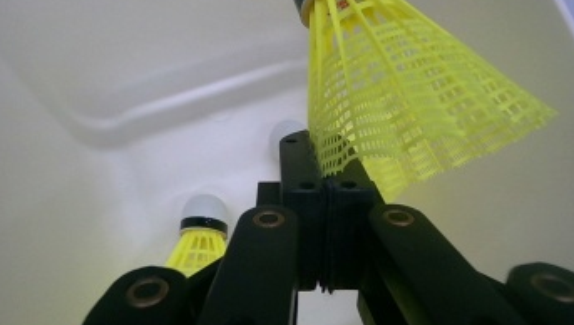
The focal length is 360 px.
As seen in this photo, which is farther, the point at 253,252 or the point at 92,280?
the point at 92,280

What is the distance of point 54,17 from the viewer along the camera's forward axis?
227 mm

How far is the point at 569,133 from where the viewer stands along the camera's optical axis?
0.265 metres

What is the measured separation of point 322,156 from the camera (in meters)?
0.104

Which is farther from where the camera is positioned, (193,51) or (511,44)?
(511,44)

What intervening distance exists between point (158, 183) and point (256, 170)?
61 millimetres

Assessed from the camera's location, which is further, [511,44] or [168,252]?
[511,44]

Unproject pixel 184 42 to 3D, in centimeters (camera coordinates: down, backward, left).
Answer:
(-7.6, -23.4, 6.5)

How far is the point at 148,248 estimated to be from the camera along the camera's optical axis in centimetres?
21.2

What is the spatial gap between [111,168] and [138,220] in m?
0.036

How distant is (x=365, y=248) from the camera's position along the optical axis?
82 mm

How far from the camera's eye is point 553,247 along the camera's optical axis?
0.803 feet

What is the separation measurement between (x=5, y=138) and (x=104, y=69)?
0.074 metres

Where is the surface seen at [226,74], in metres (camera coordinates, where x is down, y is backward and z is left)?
(-0.057, -0.238, 0.039)

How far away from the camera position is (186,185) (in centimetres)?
22.2

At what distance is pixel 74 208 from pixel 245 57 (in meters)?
0.141

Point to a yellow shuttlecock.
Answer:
(400, 82)

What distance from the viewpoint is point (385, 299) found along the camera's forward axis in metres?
0.075
